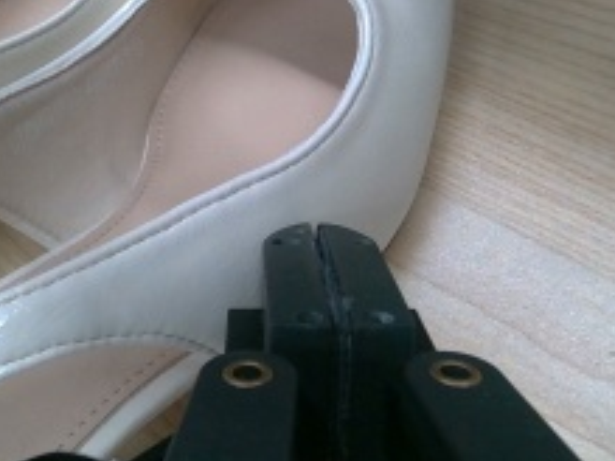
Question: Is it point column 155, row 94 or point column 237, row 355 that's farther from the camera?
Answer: Point column 155, row 94

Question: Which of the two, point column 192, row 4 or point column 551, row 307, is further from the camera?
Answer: Point column 192, row 4

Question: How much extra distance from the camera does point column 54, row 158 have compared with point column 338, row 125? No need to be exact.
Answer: 21 millimeters

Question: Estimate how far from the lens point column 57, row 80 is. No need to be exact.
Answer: 127 millimeters

